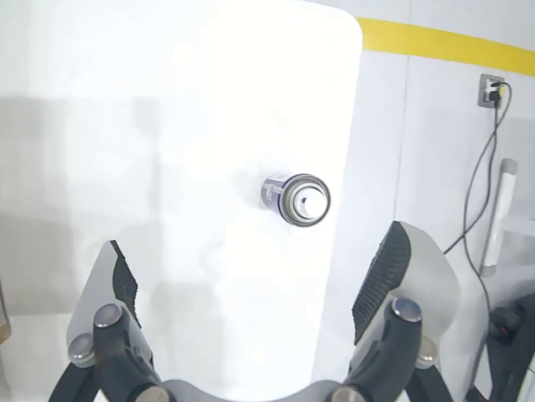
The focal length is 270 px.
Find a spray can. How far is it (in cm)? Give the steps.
Location: (299, 198)
Opposite edges: (295, 174), (295, 225)
Size in the image = 225 - 174 = 51 px
Real size ≈ 4.0 cm
Depth = focal length · real size / size in the image = 270 · 4.0 / 51 = 21.2 cm
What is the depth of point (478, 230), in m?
1.04
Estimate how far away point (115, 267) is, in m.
0.10
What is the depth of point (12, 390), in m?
0.30
